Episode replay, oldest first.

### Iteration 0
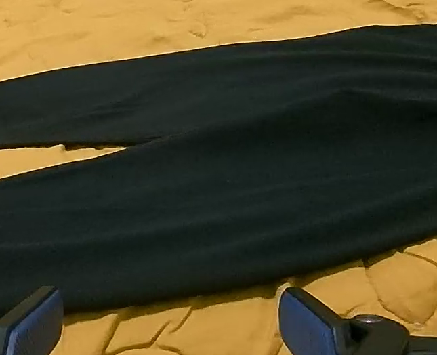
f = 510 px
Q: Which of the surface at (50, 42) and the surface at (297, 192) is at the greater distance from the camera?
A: The surface at (50, 42) lies farther out.

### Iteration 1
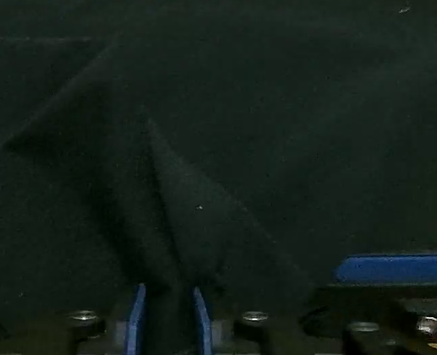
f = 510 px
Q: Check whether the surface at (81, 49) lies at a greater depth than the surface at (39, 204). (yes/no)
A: Yes.
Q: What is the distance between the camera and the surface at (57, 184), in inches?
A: Roughly 6.5in.
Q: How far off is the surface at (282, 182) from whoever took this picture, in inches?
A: 8.2in from the camera.

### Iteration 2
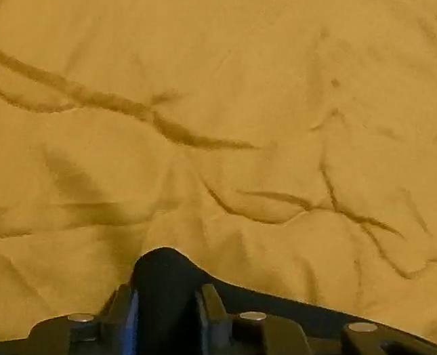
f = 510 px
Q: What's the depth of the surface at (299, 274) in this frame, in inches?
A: It's about 7.3in away.
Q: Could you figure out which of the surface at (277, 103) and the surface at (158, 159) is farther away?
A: I'd go with the surface at (277, 103).
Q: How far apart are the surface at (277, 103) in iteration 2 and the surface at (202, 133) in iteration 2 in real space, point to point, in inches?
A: They're about 2.1in apart.
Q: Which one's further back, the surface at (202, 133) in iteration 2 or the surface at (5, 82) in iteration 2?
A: I think the surface at (202, 133) in iteration 2.
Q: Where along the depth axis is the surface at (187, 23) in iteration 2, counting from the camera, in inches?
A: It's 8.0in away.
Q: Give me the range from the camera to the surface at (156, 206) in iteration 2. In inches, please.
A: Approximately 6.0in.
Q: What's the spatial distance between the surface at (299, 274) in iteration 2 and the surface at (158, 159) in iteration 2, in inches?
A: They're about 2.8in apart.
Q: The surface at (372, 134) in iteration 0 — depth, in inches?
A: Around 16.1in.
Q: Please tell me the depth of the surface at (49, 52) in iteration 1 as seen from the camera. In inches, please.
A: 8.5in.
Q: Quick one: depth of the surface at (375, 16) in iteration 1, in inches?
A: Somewhere near 13.0in.
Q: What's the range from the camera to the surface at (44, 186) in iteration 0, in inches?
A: Maybe 15.4in.
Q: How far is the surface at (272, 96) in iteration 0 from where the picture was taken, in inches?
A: The surface at (272, 96) in iteration 0 sits about 19.1in away.
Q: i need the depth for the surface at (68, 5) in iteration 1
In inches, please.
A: That's 9.7in.
